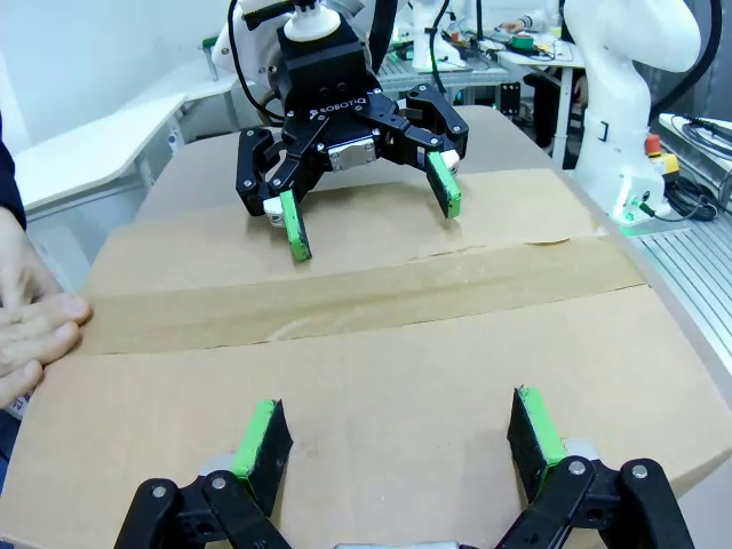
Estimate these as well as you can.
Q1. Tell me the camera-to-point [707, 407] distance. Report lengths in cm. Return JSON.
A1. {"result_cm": 12.6}

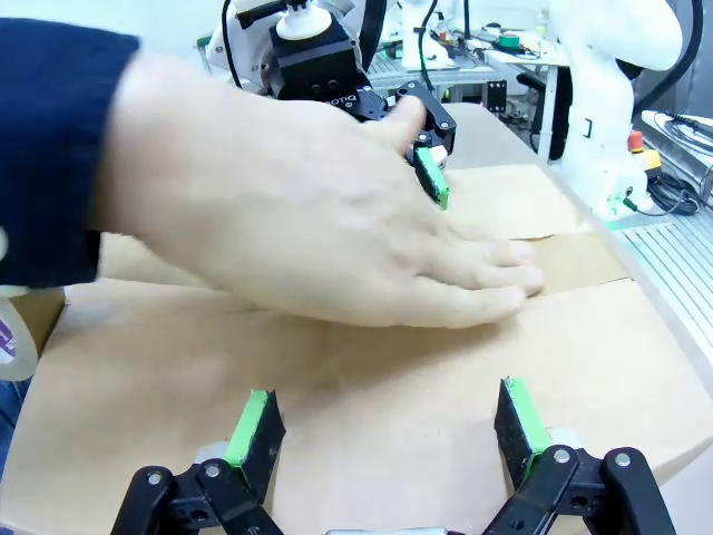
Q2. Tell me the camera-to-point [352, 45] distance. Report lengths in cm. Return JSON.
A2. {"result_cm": 24.7}

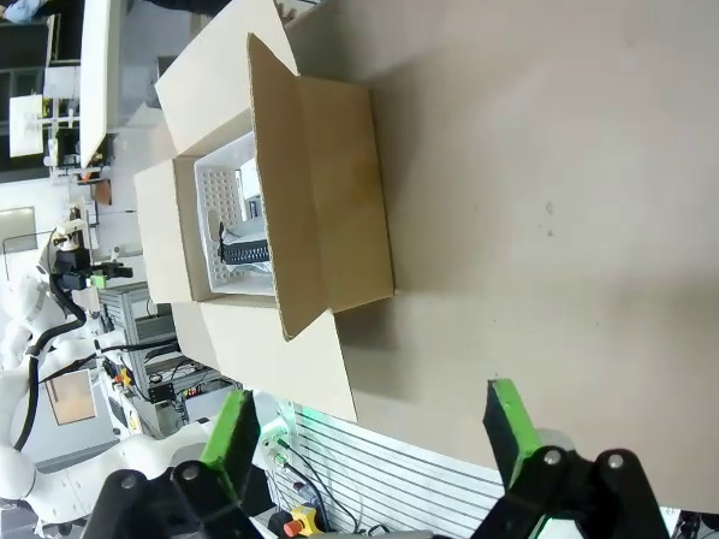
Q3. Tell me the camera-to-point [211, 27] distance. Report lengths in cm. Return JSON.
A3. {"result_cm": 48.0}

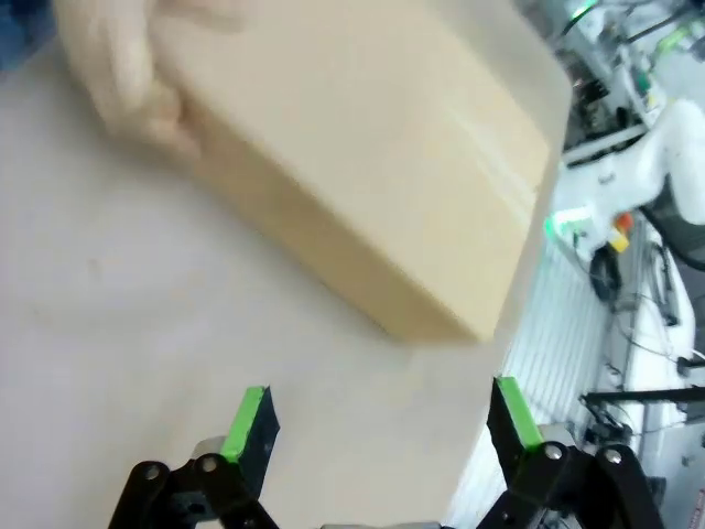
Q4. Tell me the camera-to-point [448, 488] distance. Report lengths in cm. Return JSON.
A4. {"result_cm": 37.6}

